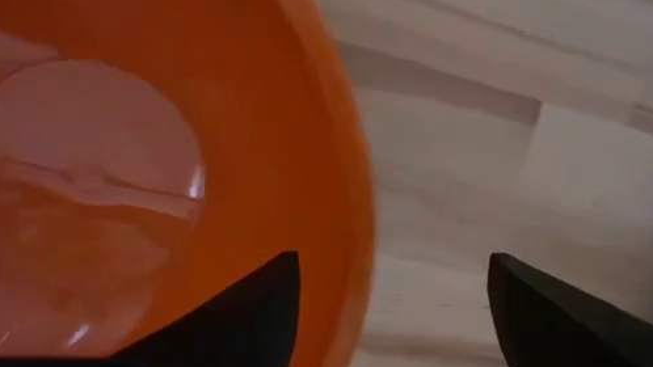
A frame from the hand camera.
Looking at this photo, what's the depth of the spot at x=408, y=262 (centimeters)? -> 21
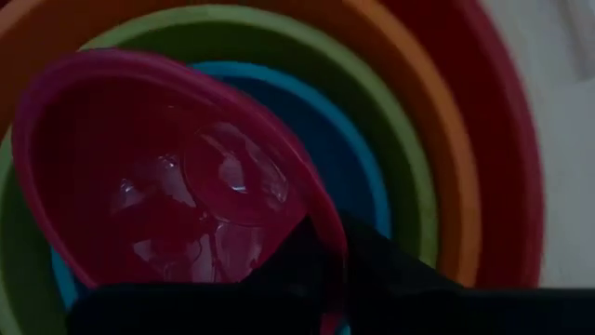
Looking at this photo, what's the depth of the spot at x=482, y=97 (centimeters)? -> 10
